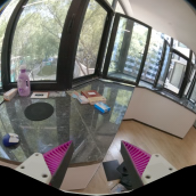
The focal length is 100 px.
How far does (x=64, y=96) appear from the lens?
32.69 inches

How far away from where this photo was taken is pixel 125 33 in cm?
125.4

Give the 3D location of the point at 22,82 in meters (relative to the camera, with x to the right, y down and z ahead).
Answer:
(-0.620, -0.141, 0.635)

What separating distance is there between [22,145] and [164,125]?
8.614ft

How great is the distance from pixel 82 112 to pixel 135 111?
5.764ft

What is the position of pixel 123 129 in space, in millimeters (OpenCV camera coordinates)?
(526, 631, 1918)

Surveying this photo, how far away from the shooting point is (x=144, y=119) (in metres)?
2.13

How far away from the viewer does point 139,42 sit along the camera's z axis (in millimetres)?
1346

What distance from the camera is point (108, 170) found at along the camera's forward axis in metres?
1.06

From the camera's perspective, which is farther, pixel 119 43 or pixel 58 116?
pixel 119 43

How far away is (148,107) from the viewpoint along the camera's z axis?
2.00m

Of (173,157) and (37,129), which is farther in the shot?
(173,157)

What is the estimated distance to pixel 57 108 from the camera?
0.65m

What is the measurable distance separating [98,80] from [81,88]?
19.06 inches

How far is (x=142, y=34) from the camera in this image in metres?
1.28

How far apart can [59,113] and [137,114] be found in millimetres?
1948

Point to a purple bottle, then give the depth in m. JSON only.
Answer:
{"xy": [24, 83], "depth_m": 0.657}

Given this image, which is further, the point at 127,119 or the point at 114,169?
the point at 127,119
